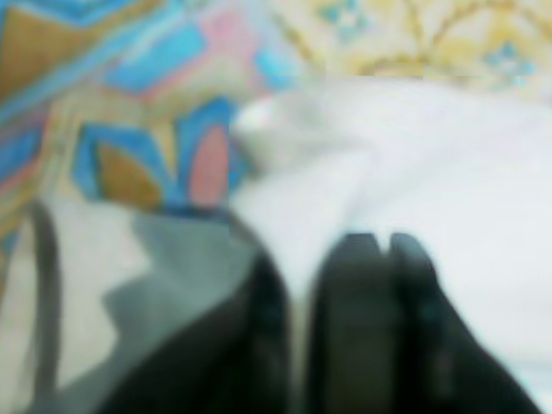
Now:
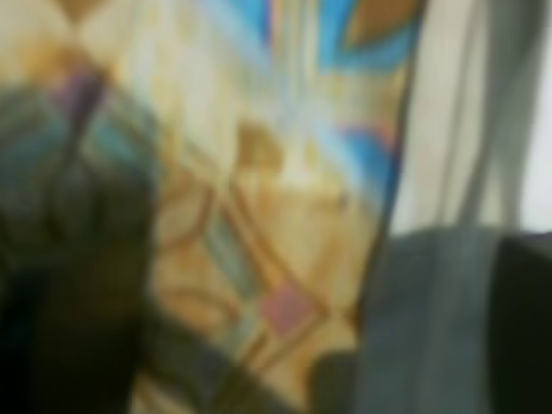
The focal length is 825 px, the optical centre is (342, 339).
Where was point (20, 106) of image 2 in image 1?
out of view
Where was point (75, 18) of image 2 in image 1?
out of view
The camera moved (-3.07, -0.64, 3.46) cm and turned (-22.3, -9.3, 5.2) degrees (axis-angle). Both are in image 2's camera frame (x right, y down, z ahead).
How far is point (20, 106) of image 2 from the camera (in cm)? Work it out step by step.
Match in image 1: out of view, so can't triangulate
Depth ≈ 11.7 cm
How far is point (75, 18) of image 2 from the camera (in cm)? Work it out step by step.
Match in image 1: out of view, so can't triangulate
Depth ≈ 11.5 cm
